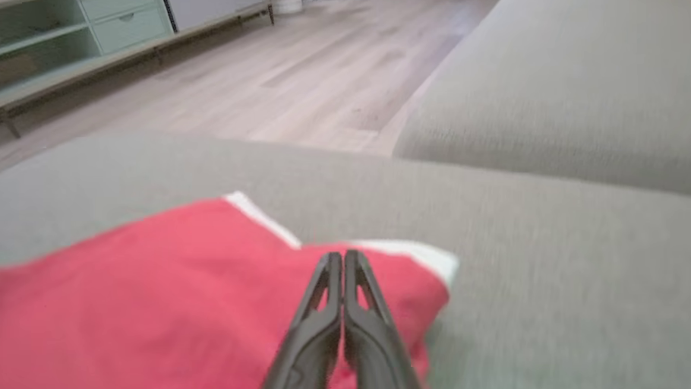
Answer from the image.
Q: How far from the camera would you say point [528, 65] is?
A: Looks like 53.0 centimeters.
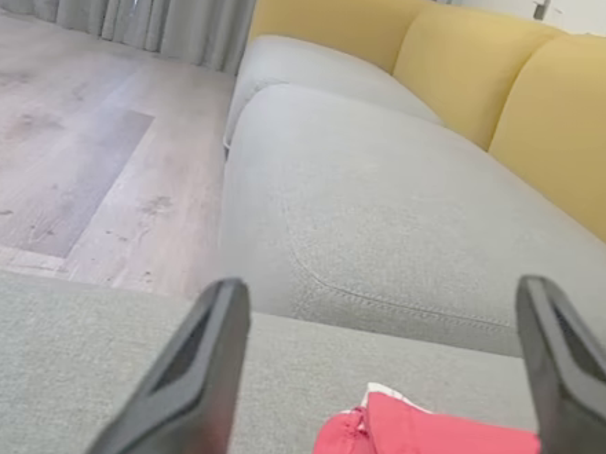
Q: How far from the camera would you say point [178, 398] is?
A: Looks like 7.9 centimeters.
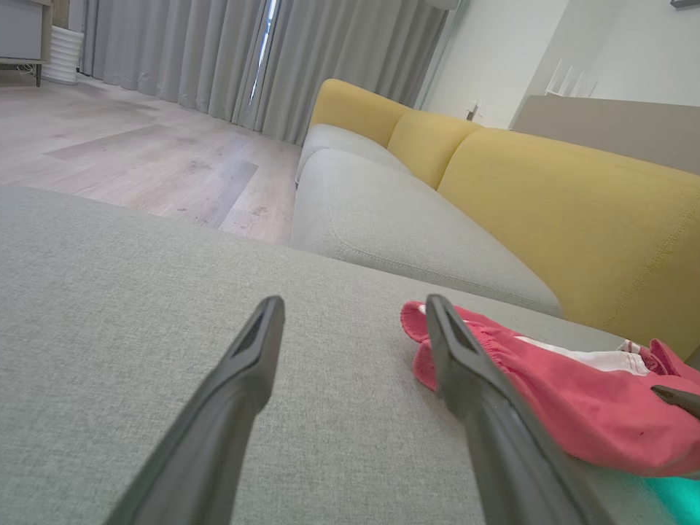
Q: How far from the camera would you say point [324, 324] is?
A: Looks like 29.3 centimeters.
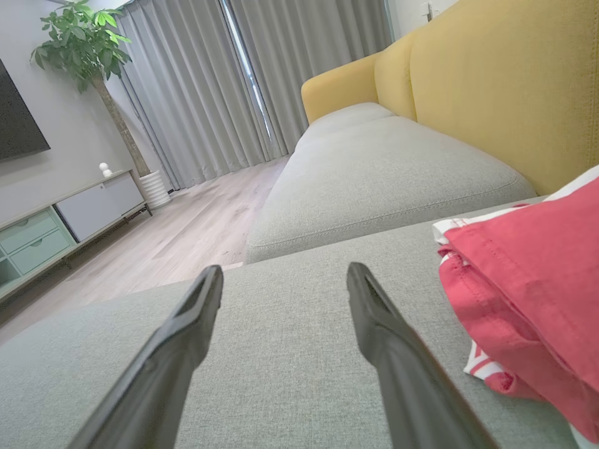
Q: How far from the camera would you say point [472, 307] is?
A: Looks like 16.4 centimeters.
